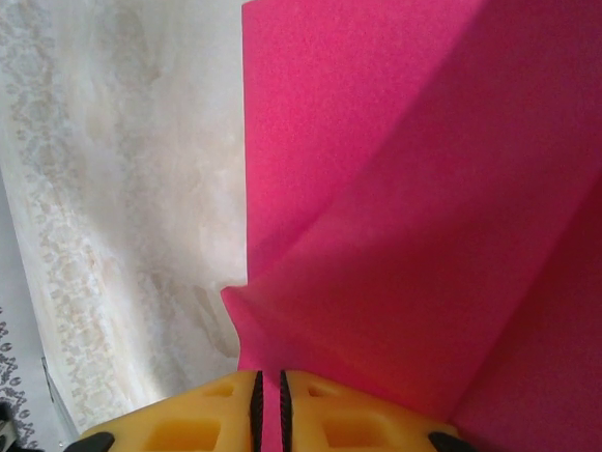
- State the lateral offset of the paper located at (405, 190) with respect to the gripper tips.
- 20 millimeters to the right.
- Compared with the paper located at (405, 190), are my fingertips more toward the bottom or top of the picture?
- Bottom.
